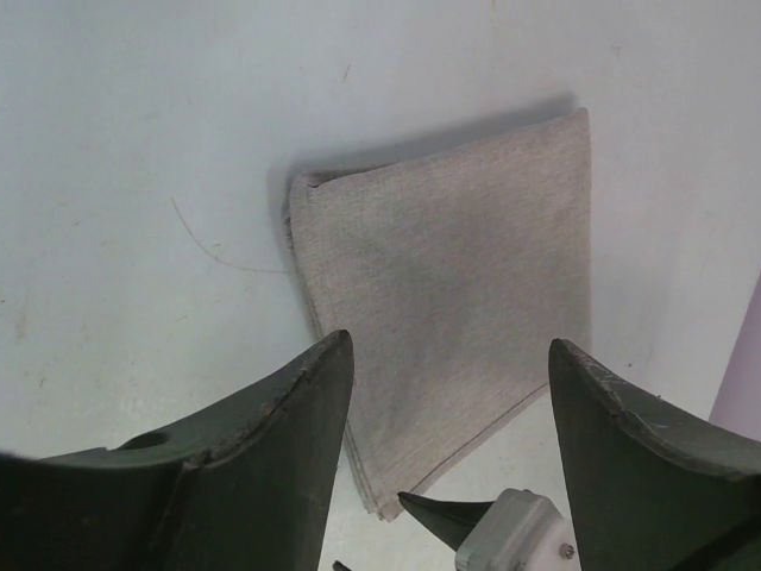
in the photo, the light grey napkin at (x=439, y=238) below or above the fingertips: above
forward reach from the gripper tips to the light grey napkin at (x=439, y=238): 0.157 m
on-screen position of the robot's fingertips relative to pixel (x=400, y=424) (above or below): above
